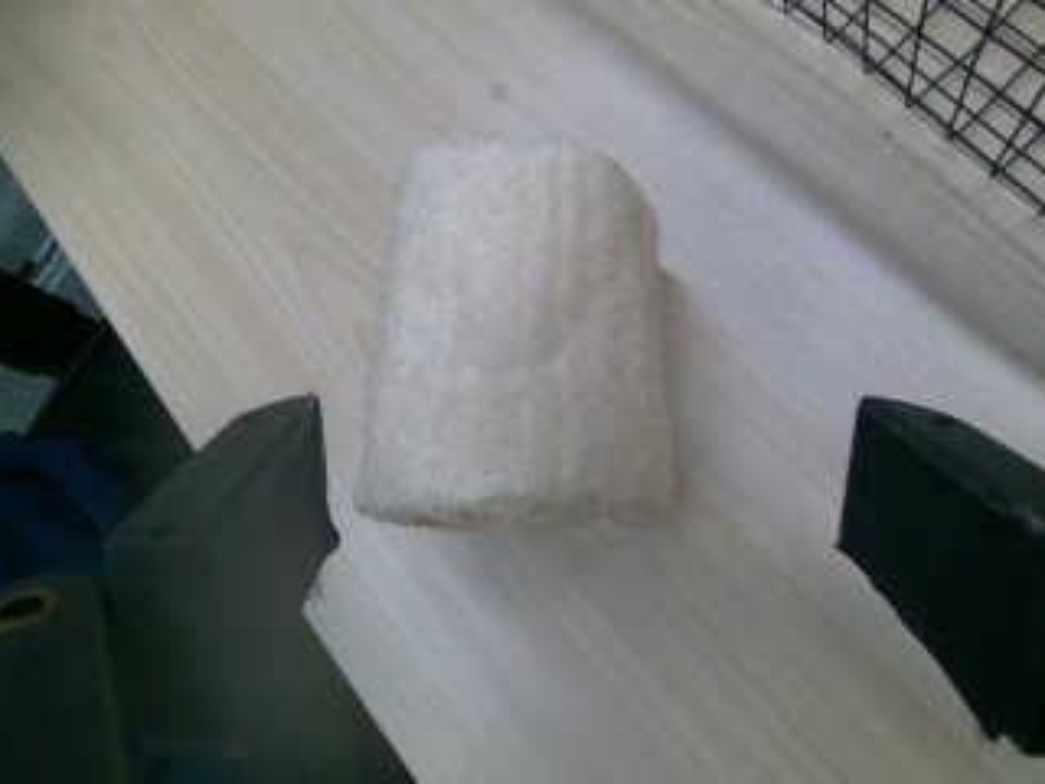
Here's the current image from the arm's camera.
**Question:** Is the width of the pale fuzzy block above 1.3 inches? Answer yes or no.
**Answer:** Yes.

**Question:** Tell me the distance between the camera and the pale fuzzy block. In inches, please. Answer in a sentence.
**Answer:** The distance between the lens and the pale fuzzy block is 5.0 inches.

